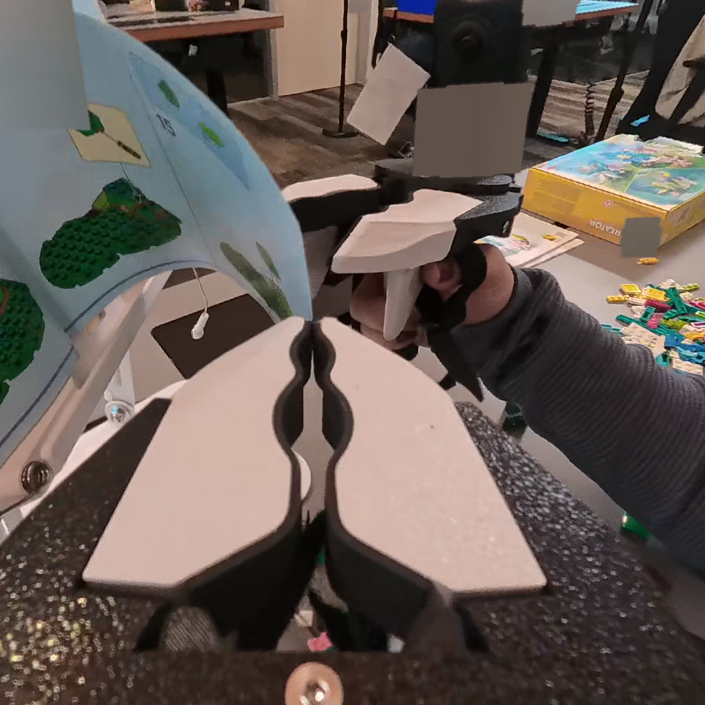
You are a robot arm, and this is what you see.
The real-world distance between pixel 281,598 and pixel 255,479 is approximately 0.252 meters.
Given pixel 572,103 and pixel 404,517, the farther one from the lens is pixel 572,103.
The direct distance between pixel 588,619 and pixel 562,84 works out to 5.210 meters.
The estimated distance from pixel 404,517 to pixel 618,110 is 4.451 meters.
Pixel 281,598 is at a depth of 0.291 meters.
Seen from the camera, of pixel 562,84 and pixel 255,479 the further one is pixel 562,84.
